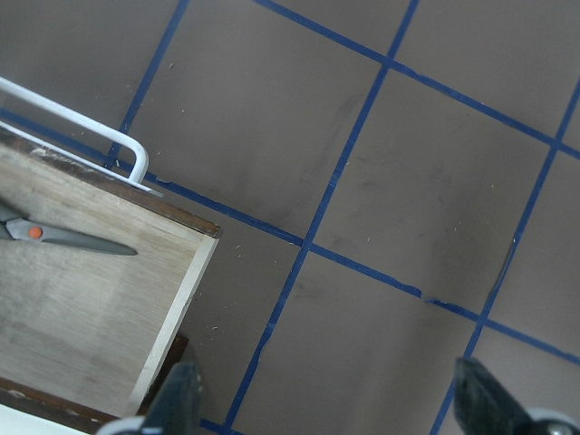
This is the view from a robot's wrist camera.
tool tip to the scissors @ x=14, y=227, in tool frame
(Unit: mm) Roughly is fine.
left 242 mm, then up 31 mm, then forward 187 mm
